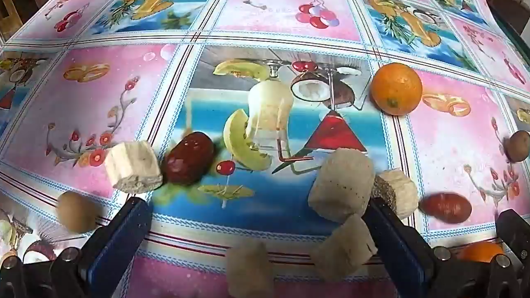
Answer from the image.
To pick up the dark red date near [189, 160], how wide is it across? (Unit: centimetres)
Answer: about 1.9 cm
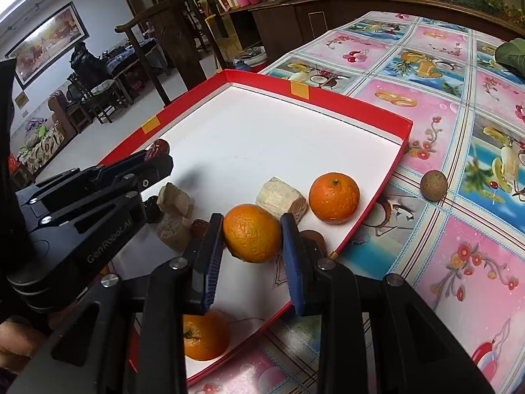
To pick up the orange near [252, 232], how wide is it across? (Unit: centimetres)
Answer: about 2.7 cm
